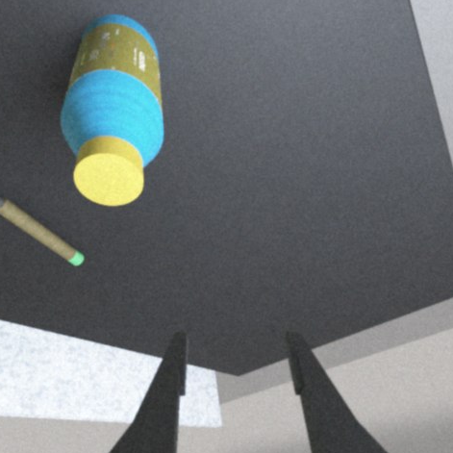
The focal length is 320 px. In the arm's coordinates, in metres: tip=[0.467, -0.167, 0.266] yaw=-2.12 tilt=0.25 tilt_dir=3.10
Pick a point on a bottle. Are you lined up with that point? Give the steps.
Bottle: at (113, 110)
Where the gripper would land: (188, 76)
Gap right in the picture ≈ -0.041 m
Gap up in the picture ≈ 0.033 m (measured parallel to the ground, though from here the point appears below the landing spot)
Picture right, in the arm's axes = (cos(yaw), sin(yaw)) = (cos(-2.12), sin(-2.12)) = (-0.522, -0.853)
Picture up, in the arm's axes = (-sin(yaw), cos(yaw)) = (0.853, -0.522)
Move = gap right * picture right + gap up * picture up = -0.041 * (-0.522, -0.853) + 0.033 * (0.853, -0.522) = (0.050, 0.018) m
New position = tip + move = (0.467, -0.167) + (0.050, 0.018) = (0.517, -0.149) m
Length of the move = sqrt(0.050^2 + 0.018^2) = 0.053 m
Lined up (within 0.02 m)? 0.053 >= 0.02, so no
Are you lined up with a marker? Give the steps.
Marker: at (30, 225)
Where the gripper would land: (188, 76)
Gap right in the picture ≈ -0.166 m
Gap up in the picture ≈ -0.129 m
Picture right, in the arm's axes = (cos(yaw), sin(yaw)) = (cos(-2.12), sin(-2.12)) = (-0.522, -0.853)
Picture up, in the arm's axes = (-sin(yaw), cos(yaw)) = (0.853, -0.522)
Move = gap right * picture right + gap up * picture up = -0.166 * (-0.522, -0.853) + (-0.129) * (0.853, -0.522) = (-0.023, 0.209) m
New position = tip + move = (0.467, -0.167) + (-0.023, 0.209) = (0.444, 0.042) m
Length of the move = sqrt((-0.023)^2 + 0.209^2) = 0.210 m
Lined up (within 0.02 m)? 0.210 >= 0.02, so no
